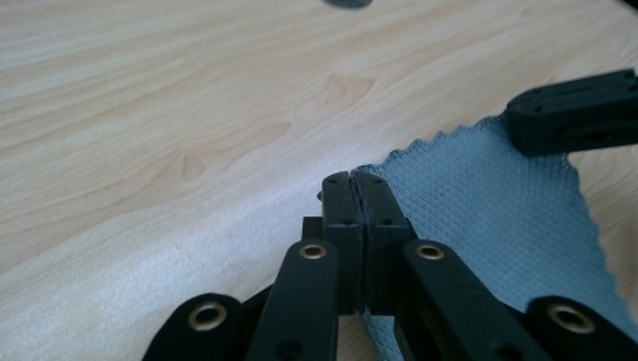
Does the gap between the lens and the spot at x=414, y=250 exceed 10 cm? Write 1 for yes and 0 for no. 0
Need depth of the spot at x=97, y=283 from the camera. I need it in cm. The spot at x=97, y=283 sits about 13.5 cm away.
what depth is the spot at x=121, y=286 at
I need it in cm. It's 13.6 cm away.
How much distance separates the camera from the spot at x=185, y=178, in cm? 16.4 cm from the camera.
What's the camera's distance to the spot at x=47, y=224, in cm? The camera is 14.4 cm from the spot at x=47, y=224.
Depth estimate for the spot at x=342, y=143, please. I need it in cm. The spot at x=342, y=143 sits about 18.8 cm away.
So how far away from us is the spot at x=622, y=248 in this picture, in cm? I'd estimate 17.9 cm.
